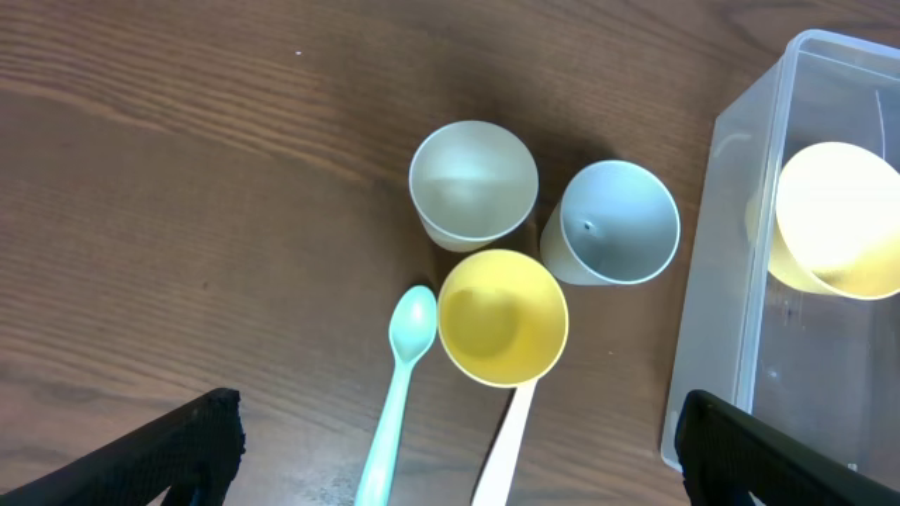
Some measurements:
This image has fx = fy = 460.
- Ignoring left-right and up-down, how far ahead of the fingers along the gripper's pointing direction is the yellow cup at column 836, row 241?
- Still 24.7 centimetres.
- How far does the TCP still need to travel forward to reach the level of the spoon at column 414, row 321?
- Roughly 20.2 centimetres.
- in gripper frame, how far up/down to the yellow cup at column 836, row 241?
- Move 7.2 centimetres down.
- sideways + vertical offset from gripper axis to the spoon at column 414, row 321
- It's 2.7 centimetres to the left and 11.5 centimetres down.
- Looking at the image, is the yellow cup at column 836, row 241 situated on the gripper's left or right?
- For the yellow cup at column 836, row 241, it's right.
